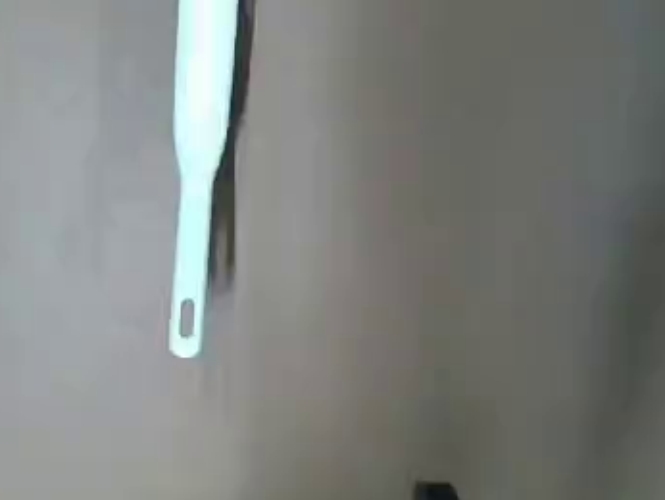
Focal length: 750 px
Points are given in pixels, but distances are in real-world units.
How far does pixel (596, 429) sit from pixel (419, 364)?
Around 0.166 m.

What depth does the camera see pixel (341, 208) at?
Around 0.587 m.

Depth of pixel (275, 131) from the viewer?
Around 0.565 m.

From the camera's point of view, is pixel (596, 429) more than 1 m away?
No.

Distance of pixel (231, 250) relative to pixel (295, 372)?
Around 0.117 m.

What depth does the camera see pixel (231, 250) at?
Around 0.587 m.

How far into the scene is pixel (419, 364), counting from the camera?
Around 0.632 m.

What's the depth of pixel (381, 279) in this frame?
Around 0.607 m.

